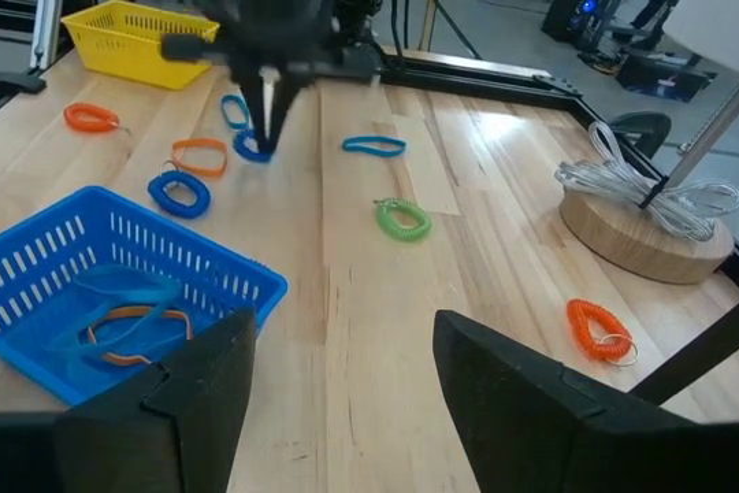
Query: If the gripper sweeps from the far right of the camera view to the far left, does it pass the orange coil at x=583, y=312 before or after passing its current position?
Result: Before.
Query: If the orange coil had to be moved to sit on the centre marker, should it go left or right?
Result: Left.
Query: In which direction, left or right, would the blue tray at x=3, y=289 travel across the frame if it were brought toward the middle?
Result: Right.
